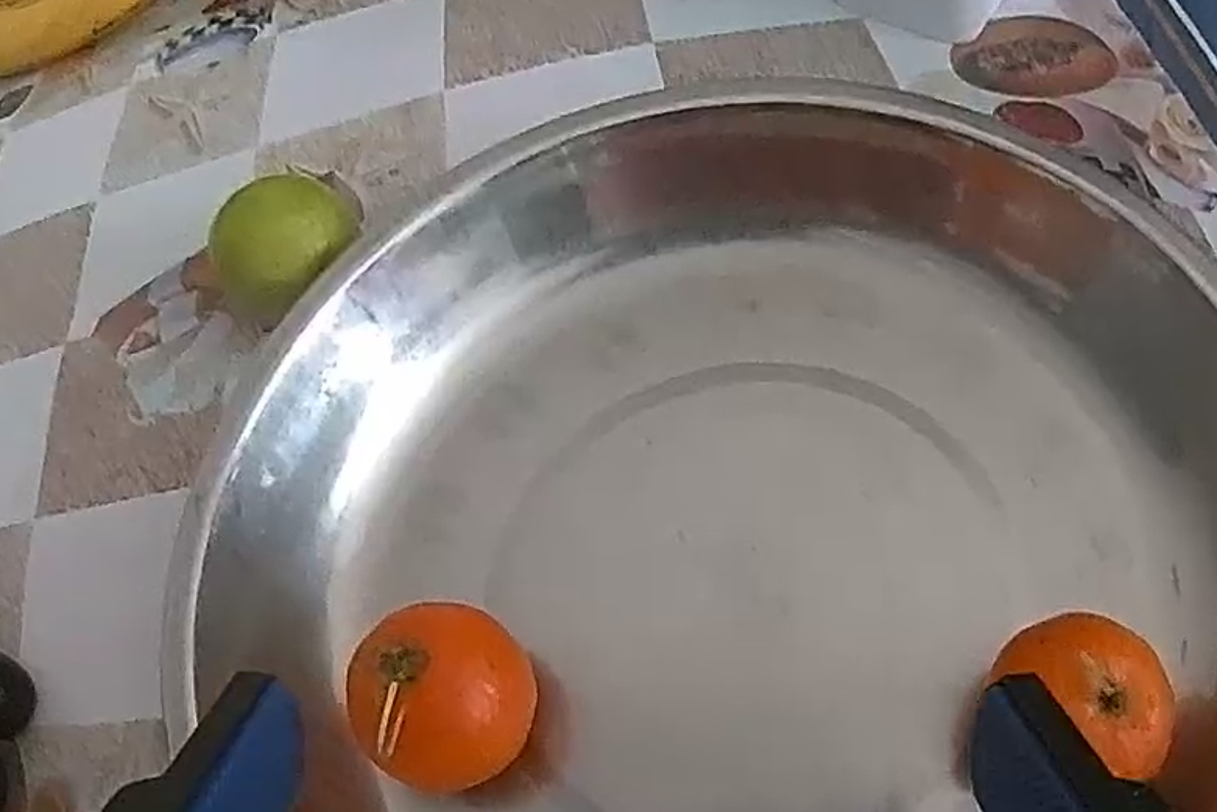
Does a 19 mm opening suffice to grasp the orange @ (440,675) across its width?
no
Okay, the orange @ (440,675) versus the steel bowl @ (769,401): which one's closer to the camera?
It looks like the orange is nearer.
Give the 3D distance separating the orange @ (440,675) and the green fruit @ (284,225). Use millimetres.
The distance is about 122 mm.
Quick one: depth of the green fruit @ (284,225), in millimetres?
Around 222 mm.
